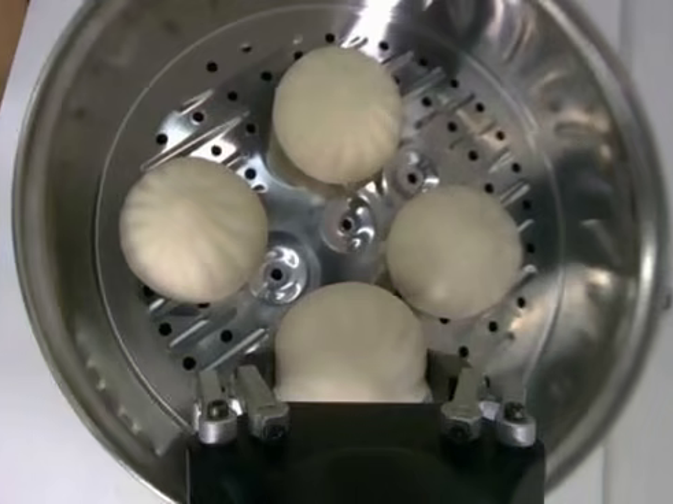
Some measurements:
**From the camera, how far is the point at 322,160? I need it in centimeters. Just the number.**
24.2

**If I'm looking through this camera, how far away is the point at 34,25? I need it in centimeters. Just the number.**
40.6

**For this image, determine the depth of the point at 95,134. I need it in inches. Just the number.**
8.9

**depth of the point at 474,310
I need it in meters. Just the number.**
0.246

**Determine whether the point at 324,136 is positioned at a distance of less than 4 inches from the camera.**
No

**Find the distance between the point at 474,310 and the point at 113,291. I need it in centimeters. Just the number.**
19.6

